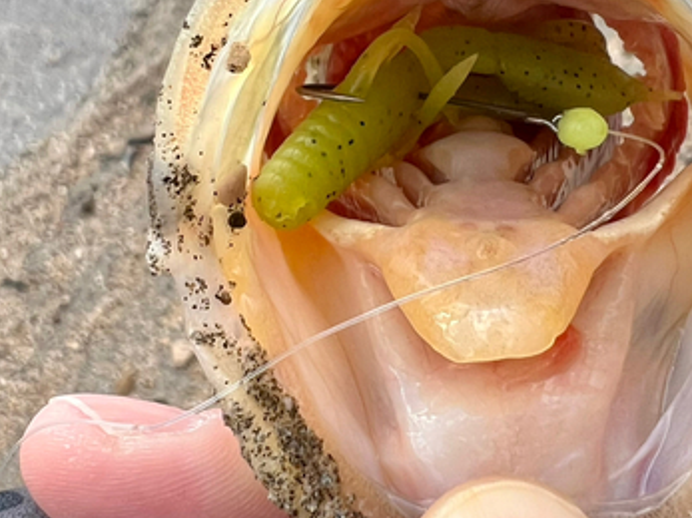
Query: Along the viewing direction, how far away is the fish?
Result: 152 mm from the camera.
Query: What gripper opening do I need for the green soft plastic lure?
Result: Around 10 mm, I'd say.
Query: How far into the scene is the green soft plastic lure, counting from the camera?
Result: 159 mm or so.
